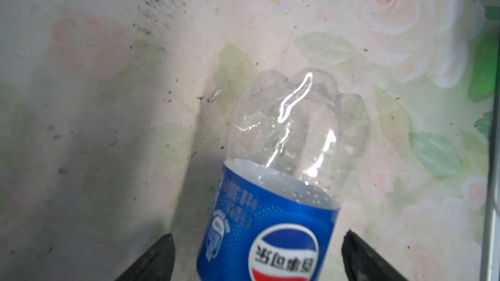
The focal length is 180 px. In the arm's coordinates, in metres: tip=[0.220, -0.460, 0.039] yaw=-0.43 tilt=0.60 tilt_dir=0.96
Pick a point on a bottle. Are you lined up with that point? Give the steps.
Bottle: at (298, 134)
Going straight down, the gripper lands at: (258, 235)
Offset right in the picture ≈ 0.030 m
Offset up in the picture ≈ 0.051 m
Picture right, in the arm's axes = (cos(yaw), sin(yaw)) = (cos(-0.43), sin(-0.43)) = (0.909, -0.417)
Picture up, in the arm's axes = (-sin(yaw), cos(yaw)) = (0.417, 0.909)
Move = offset right × picture right + offset up × picture up = 0.030 × (0.909, -0.417) + 0.051 × (0.417, 0.909) = (0.049, 0.034) m
Target = tip + move = (0.220, -0.460) + (0.049, 0.034) = (0.269, -0.426) m
Distance to move = √(0.049² + 0.034²) = 0.060 m
Lined up (within 0.02 m)? 0.060 ≥ 0.02, so no
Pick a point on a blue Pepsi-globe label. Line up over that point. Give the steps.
Blue Pepsi-globe label: at (267, 237)
Going straight down, the gripper lands at: (258, 235)
Offset right in the picture ≈ -0.001 m
Offset up in the picture ≈ 0.013 m
Picture right, in the arm's axes = (cos(yaw), sin(yaw)) = (cos(-0.43), sin(-0.43)) = (0.909, -0.417)
Picture up, in the arm's axes = (-sin(yaw), cos(yaw)) = (0.417, 0.909)
Move = offset right × picture right + offset up × picture up = -0.001 × (0.909, -0.417) + 0.013 × (0.417, 0.909) = (0.005, 0.012) m
Target = tip + move = (0.220, -0.460) + (0.005, 0.012) = (0.225, -0.448) m
Distance to move = √(0.005² + 0.012²) = 0.013 m
Lined up before the move (within 0.02 m)? 0.013 < 0.02, so yes
